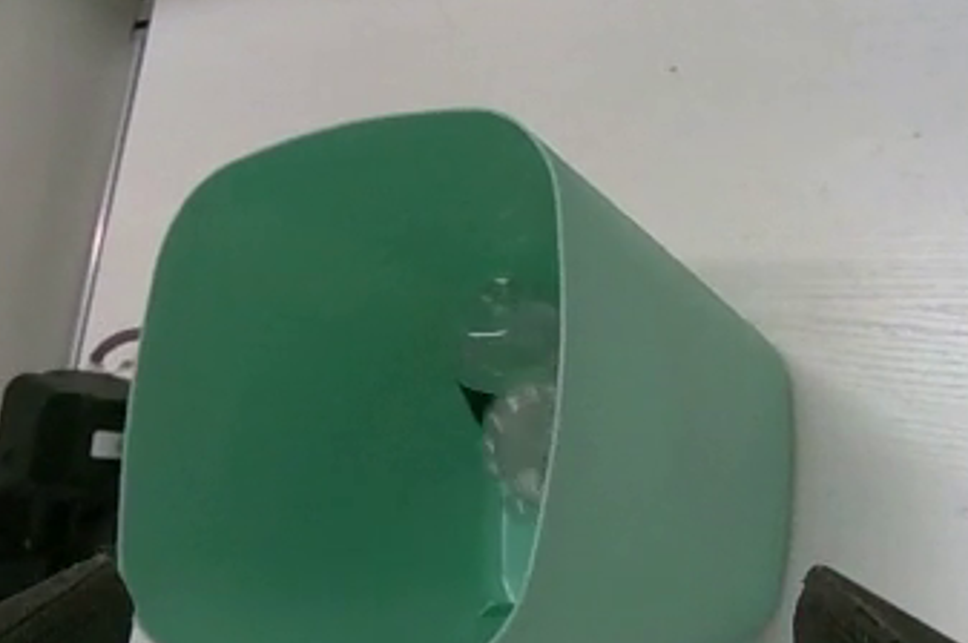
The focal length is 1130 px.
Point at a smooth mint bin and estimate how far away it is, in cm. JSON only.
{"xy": [664, 466], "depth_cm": 41.7}
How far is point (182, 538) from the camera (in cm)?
47.1
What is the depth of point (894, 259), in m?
0.562
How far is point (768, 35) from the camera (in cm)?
61.9
